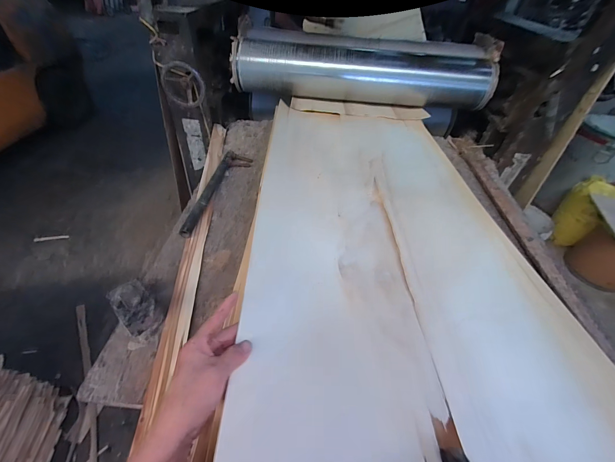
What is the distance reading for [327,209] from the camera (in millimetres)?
696

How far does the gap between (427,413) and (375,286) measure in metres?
0.216

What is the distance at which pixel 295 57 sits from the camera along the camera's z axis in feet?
3.758

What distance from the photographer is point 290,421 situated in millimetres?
320

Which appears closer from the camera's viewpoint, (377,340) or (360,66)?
(377,340)

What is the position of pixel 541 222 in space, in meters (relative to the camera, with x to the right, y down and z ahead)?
(1.336, -0.047, 1.587)

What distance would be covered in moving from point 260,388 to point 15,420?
1072 millimetres

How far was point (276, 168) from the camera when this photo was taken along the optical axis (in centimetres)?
74.7

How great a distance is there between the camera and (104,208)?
73.60 inches

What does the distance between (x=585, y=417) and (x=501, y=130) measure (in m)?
1.135

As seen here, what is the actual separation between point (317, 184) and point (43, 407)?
120.4cm

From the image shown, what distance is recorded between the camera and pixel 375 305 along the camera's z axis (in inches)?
19.69

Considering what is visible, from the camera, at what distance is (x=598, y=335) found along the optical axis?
0.654 metres

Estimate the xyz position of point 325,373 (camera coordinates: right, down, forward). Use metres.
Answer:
(0.024, 0.196, 0.383)

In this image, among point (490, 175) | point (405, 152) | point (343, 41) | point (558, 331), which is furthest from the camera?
point (343, 41)

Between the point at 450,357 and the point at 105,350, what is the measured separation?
0.677 meters

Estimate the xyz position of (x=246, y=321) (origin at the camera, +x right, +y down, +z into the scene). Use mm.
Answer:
(-81, 119, 369)

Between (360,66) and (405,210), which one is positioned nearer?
(405,210)

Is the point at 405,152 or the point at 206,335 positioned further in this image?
the point at 405,152

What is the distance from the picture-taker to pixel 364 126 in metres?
1.117

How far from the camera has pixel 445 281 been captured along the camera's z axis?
589 millimetres

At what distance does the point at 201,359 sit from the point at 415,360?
32.4cm

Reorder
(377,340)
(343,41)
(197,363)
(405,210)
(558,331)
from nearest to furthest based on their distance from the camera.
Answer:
(197,363), (377,340), (558,331), (405,210), (343,41)
